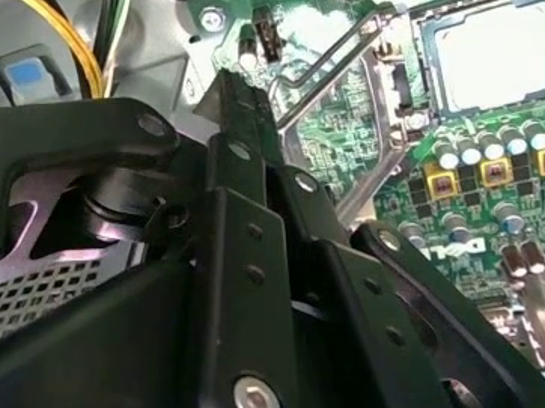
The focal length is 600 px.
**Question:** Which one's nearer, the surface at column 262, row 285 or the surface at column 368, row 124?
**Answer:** It's the surface at column 262, row 285.

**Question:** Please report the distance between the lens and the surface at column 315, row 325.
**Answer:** It's about 96mm away.

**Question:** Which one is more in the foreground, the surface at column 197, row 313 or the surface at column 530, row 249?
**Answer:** the surface at column 197, row 313

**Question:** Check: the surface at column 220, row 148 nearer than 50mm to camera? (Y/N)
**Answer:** N

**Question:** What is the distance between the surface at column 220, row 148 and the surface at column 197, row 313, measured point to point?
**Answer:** I'd say 52mm.

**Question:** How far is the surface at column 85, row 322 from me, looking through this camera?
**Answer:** Approximately 71mm.

